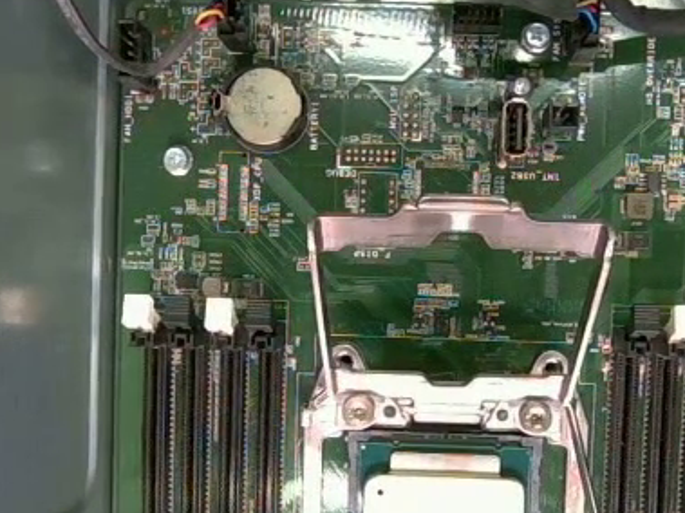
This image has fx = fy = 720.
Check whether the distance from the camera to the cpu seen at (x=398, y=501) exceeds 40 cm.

no

